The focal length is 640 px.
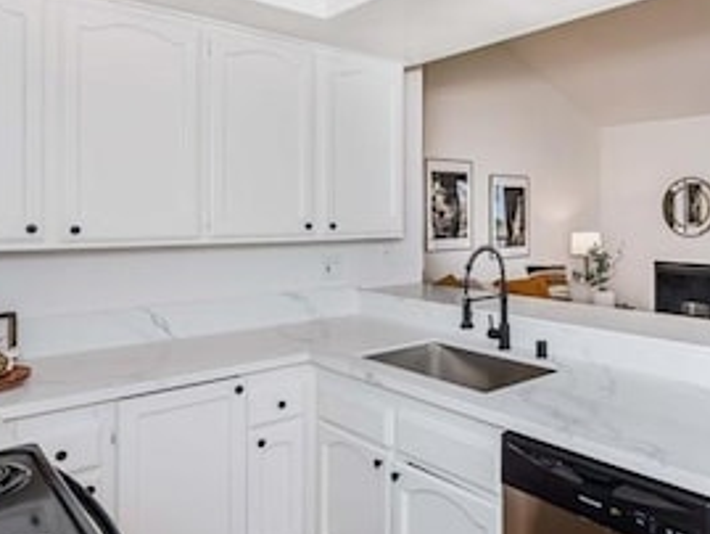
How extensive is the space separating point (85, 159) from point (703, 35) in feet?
15.9

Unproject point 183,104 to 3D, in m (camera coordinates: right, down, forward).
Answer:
(-0.66, -0.69, 2.88)

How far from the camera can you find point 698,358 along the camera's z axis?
71.9 inches

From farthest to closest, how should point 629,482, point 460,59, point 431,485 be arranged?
point 460,59 → point 431,485 → point 629,482

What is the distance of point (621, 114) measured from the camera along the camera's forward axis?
6.77m

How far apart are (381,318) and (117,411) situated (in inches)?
53.3

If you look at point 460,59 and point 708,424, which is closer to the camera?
point 708,424

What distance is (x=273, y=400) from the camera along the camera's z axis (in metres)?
2.64

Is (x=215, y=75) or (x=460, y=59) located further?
(x=460, y=59)

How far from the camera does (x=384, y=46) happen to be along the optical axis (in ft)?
10.4

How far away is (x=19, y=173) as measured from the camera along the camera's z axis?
2614 mm

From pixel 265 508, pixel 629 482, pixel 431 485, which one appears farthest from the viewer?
pixel 265 508

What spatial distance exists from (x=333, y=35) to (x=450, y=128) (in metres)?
2.92

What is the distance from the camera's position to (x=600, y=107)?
6777 millimetres

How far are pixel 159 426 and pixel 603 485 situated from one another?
1559mm

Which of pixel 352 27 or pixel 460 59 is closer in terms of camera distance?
pixel 352 27

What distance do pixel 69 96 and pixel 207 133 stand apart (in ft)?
1.64

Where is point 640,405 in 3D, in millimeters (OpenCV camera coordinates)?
(824, 399, 1721)

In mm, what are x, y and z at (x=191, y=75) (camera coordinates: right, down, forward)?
(-637, -819, 2888)

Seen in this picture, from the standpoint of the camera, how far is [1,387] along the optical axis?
8.06 ft

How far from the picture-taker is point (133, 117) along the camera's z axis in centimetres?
279

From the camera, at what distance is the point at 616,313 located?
240cm

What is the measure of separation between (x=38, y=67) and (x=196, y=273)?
42.1 inches
